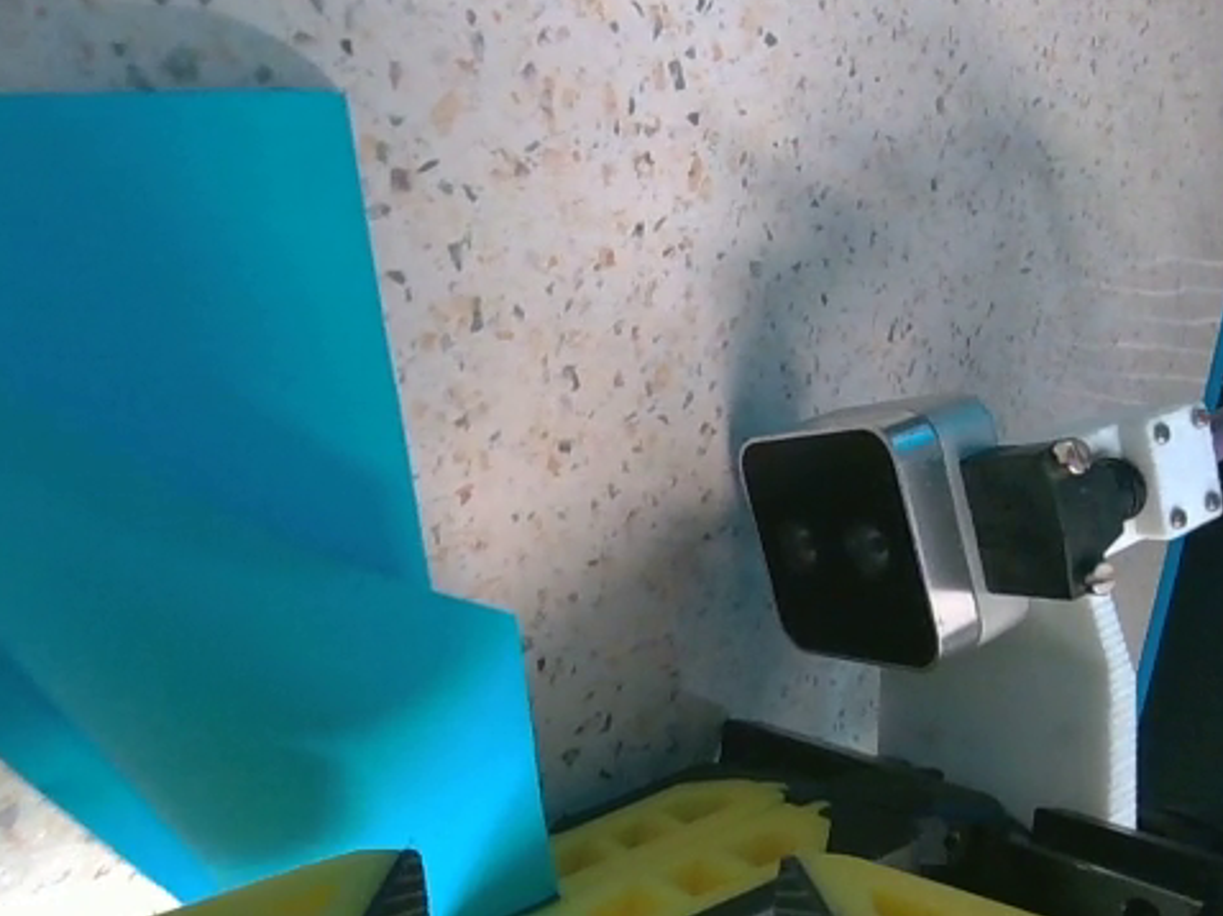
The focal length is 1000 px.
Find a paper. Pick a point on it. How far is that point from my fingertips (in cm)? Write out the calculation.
Where the fingertips would meet: at (599, 901), depth ≈ 9.3 cm
Paper: at (88, 466), depth ≈ 9.8 cm
Forward = object depth - fingertip depth = 9.8 - 9.3 = 0.5 cm
Right of the fingertips ≈ -5.1 cm
Down from the fingertips ≈ -4.1 cm
Distance = sqrt(forward^2 + right^2 + down^2) = sqrt(0.5^2 + (-5.1)^2 + (-4.1)^2) = 6.6 cm
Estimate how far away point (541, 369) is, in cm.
14.8
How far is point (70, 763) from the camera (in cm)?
10.5
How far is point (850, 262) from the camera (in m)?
0.21
